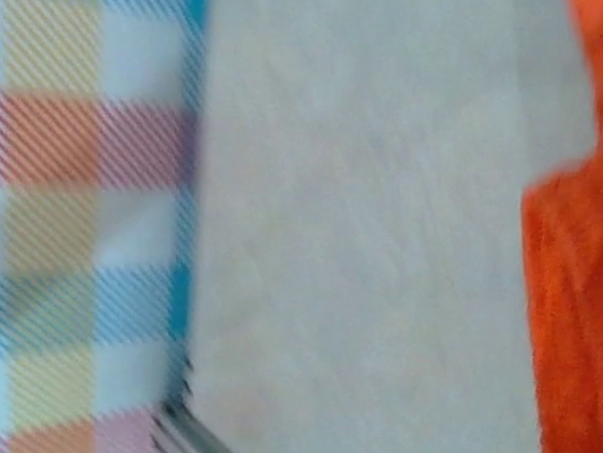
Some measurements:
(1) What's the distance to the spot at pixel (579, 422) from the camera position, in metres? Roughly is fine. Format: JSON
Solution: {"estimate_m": 0.25}
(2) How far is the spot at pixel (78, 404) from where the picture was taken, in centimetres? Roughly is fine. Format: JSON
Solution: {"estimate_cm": 68}
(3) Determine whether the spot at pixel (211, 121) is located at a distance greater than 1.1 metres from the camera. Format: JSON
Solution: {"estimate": false}
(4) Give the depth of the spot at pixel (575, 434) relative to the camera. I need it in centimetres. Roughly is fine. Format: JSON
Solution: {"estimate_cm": 25}
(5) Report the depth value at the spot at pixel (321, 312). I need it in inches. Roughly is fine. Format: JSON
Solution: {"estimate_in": 18}
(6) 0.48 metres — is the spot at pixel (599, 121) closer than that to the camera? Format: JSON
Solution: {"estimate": true}
